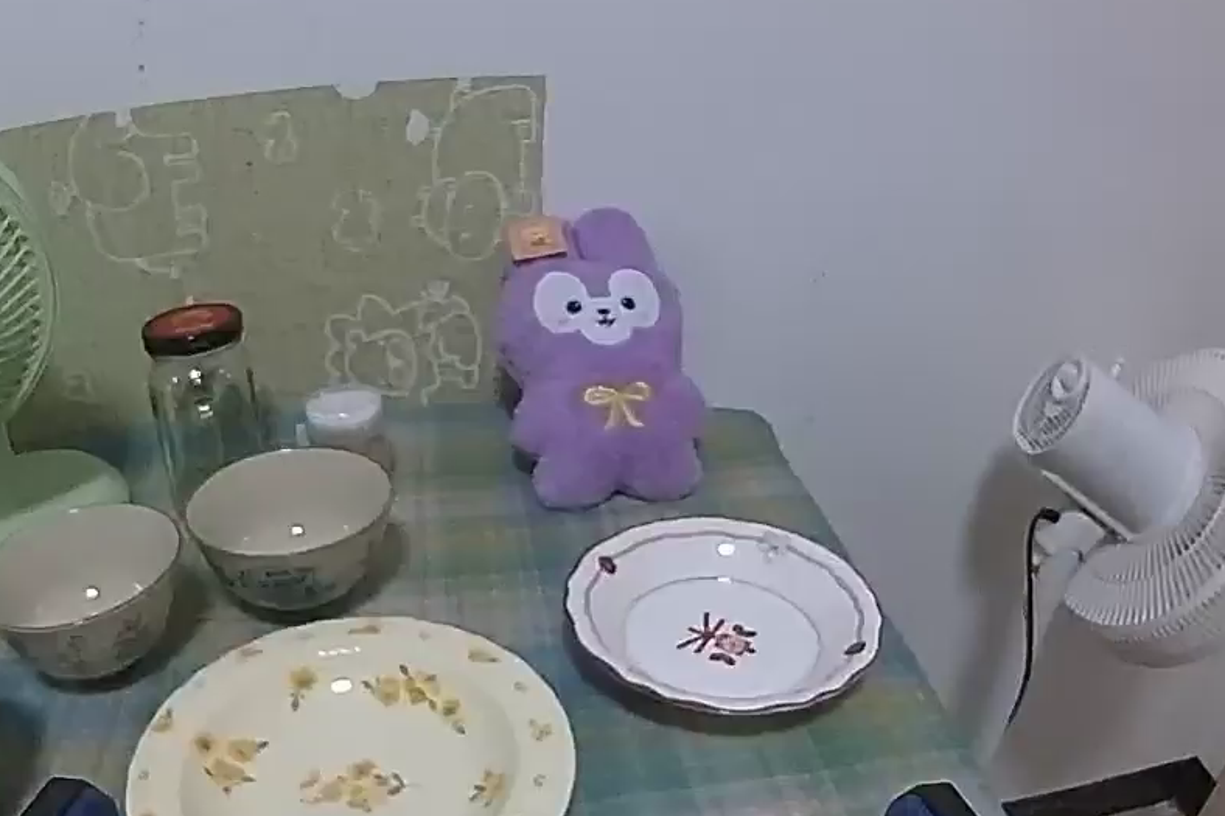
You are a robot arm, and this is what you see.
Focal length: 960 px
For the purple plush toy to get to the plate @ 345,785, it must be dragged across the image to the left.
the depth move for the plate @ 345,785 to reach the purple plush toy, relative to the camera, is farther
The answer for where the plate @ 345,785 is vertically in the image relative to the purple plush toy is down.
